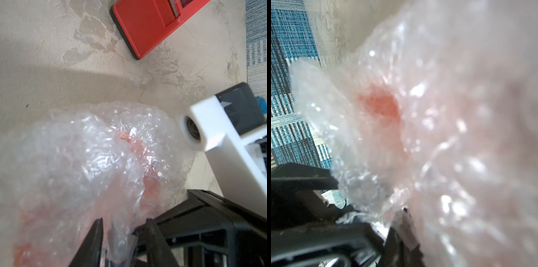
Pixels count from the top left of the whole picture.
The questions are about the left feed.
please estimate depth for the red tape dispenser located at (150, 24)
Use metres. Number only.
0.153
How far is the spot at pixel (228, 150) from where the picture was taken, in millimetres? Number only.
99
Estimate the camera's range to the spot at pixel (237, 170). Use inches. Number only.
3.9
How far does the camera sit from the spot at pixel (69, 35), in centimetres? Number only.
13.1
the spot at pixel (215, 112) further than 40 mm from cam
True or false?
True.
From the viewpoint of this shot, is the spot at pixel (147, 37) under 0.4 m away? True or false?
True.
